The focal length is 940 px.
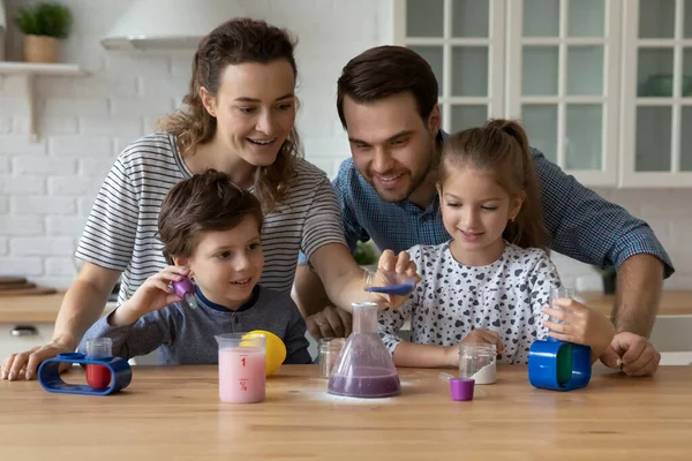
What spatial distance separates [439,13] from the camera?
143 inches

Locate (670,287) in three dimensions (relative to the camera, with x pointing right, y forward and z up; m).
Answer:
(1.42, 4.10, -0.25)

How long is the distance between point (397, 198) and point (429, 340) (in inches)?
17.3

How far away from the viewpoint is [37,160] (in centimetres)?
396

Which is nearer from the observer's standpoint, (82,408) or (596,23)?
(82,408)

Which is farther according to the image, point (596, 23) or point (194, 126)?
point (596, 23)

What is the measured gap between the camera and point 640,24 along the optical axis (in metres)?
3.68

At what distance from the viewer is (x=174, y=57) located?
397 cm

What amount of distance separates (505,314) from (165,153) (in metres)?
0.89

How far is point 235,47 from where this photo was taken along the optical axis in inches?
84.7

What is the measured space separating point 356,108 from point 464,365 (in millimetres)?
814

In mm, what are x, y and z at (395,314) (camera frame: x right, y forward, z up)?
(111, 2109, -189)

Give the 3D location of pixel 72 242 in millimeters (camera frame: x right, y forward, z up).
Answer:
(-1166, 3982, -52)

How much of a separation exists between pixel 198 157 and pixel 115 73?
1843mm

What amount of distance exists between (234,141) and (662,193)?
2532 millimetres

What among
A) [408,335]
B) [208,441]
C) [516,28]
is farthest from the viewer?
[516,28]

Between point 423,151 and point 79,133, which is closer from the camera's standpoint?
point 423,151

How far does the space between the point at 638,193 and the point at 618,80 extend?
621mm

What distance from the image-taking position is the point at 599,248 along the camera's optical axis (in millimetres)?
2469

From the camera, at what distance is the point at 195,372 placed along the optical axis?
6.07 ft

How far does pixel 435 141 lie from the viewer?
2.49 m

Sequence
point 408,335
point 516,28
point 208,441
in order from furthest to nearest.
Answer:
point 516,28 > point 408,335 > point 208,441

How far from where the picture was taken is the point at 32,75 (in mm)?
3900
